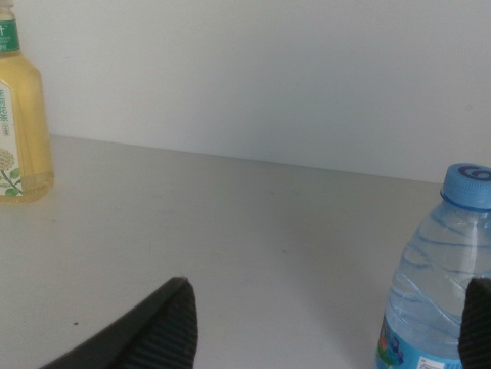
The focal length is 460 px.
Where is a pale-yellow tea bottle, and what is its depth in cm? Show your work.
Position in the image: (15, 148)
Endpoints: (17, 35), (17, 201)
Span in pixels = 201 - 35 = 166 px
Physical span ≈ 16.3 cm
Depth = focal length · physical span / span in pixels = 460 · 16.3 / 166 = 45.2 cm
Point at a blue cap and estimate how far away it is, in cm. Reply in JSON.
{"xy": [475, 186], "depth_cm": 23.1}
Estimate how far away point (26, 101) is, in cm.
44.7
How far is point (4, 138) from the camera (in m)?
0.445
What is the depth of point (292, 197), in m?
0.563
